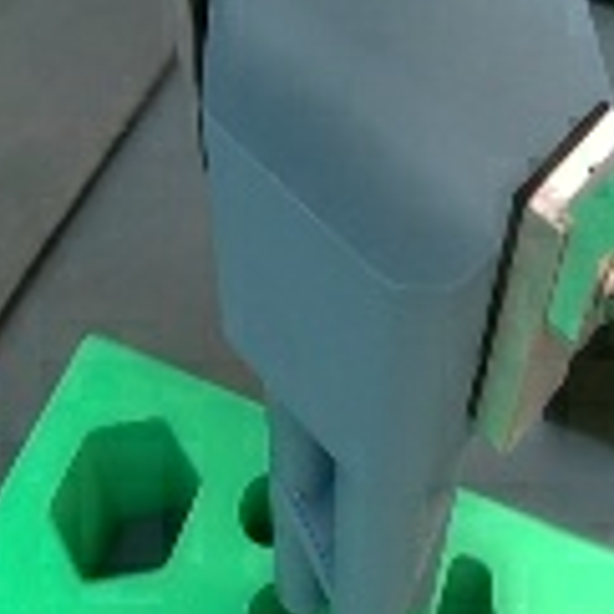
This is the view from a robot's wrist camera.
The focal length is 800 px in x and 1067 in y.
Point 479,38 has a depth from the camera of 0.138 m.
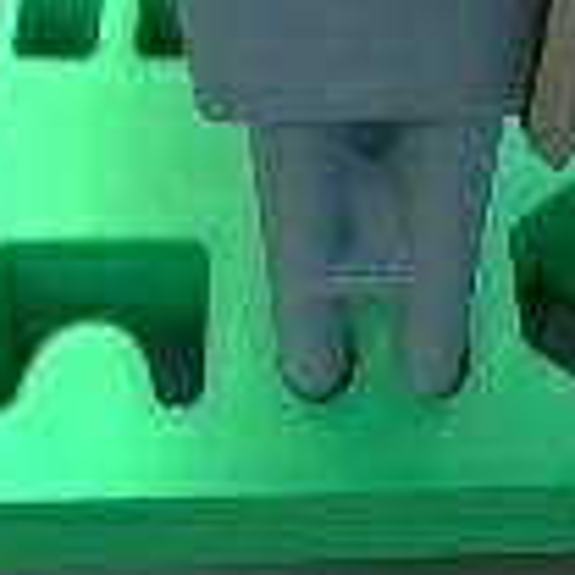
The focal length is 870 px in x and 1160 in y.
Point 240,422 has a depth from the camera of 0.233 m.
